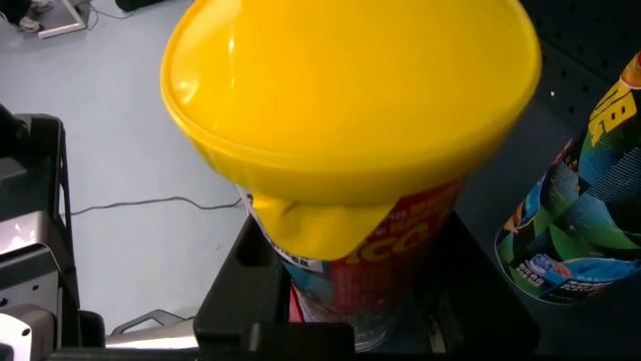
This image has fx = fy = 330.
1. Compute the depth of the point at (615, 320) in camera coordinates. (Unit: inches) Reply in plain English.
The camera is separated from the point at (615, 320) by 8.2 inches.
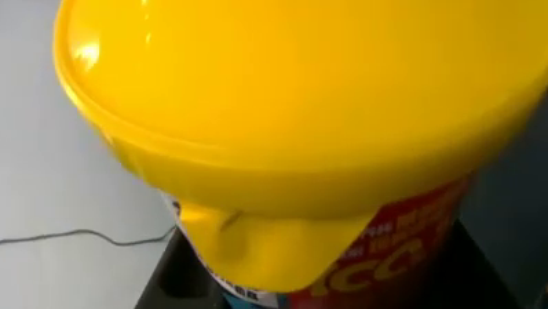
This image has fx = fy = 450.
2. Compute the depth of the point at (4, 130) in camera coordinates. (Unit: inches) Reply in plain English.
The camera is separated from the point at (4, 130) by 59.7 inches.
